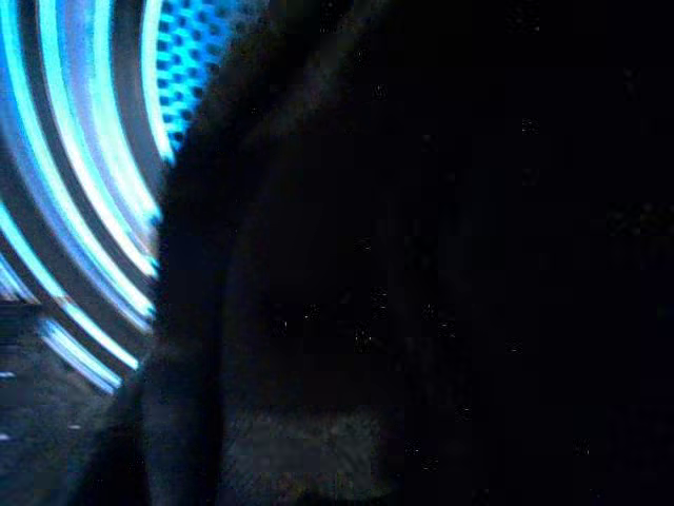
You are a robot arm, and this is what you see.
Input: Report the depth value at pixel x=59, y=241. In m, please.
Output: ~0.351 m
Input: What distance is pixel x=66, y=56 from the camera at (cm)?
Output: ~31.7 cm
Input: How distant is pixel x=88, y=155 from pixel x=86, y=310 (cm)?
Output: ~12.8 cm
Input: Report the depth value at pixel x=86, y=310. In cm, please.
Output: ~35.7 cm
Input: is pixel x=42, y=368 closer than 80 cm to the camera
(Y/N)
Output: Y
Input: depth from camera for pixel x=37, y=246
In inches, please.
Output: ~13.7 in
